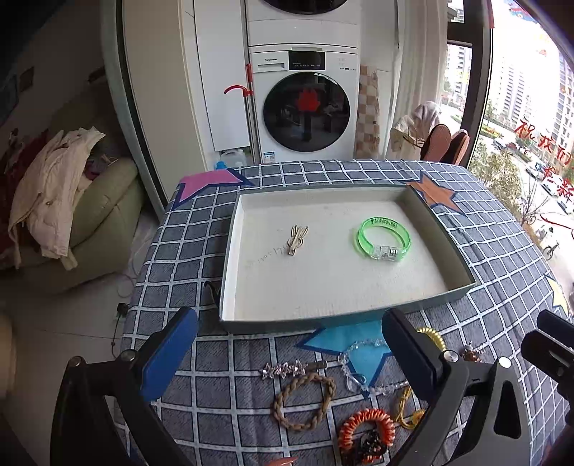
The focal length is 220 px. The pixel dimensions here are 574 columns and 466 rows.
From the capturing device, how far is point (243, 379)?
0.18m

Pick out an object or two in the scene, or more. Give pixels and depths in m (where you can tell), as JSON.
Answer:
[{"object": "washing machine", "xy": [305, 111], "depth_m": 1.064}, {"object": "green bangle", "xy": [383, 237]}, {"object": "braided brown ring", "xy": [304, 400]}, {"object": "bead chain", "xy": [362, 366]}, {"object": "orange coil tie", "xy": [366, 428]}, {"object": "star clip", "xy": [285, 369], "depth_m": 0.181}]

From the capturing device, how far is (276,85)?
93.8 centimetres

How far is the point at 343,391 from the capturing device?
168 millimetres

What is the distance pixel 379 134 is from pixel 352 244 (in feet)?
4.35

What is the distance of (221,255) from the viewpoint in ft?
0.95

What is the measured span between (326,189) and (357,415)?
0.31 metres

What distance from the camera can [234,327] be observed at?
19.9cm

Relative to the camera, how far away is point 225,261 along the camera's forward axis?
0.781 ft

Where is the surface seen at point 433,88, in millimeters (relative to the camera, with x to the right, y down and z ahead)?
(749, -817, 751)

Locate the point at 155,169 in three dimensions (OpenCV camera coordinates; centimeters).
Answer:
(-65.9, -37.1, 89.7)

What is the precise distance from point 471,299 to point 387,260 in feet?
0.45

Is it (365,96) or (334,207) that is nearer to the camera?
(334,207)

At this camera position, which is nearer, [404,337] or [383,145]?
[404,337]

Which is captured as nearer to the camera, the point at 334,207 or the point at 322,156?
the point at 334,207

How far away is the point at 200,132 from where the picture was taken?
0.85 m

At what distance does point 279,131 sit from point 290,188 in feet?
3.22

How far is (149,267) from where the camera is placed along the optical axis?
0.907ft
